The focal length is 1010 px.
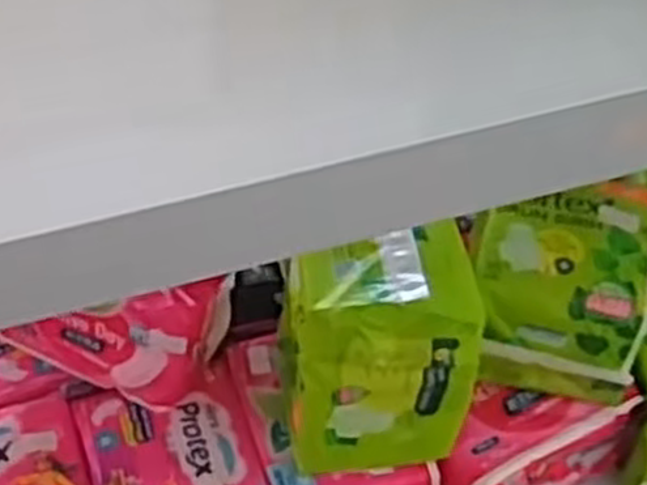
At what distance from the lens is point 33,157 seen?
0.51 meters

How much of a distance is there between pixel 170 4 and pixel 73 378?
226 millimetres

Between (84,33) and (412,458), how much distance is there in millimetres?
282

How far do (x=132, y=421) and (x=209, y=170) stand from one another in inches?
6.00

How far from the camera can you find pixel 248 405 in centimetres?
57.6

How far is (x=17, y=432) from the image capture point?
557mm

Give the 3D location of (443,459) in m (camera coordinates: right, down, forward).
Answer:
(0.064, 0.118, 0.557)

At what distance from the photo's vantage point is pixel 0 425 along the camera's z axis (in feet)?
1.84

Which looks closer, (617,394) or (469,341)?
(469,341)

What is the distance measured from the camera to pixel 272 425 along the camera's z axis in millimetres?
568

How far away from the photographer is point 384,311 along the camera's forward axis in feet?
1.58

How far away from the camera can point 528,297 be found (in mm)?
531

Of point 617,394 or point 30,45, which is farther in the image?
point 617,394

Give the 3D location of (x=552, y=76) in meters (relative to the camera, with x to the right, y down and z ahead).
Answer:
(0.101, -0.074, 0.481)

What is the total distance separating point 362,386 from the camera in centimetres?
50.7

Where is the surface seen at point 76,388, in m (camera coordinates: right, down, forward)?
(-0.150, 0.089, 0.597)

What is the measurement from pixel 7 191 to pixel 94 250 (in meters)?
0.06

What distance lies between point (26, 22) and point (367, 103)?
0.18m

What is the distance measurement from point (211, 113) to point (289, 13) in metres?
0.07

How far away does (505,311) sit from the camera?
53.5 cm
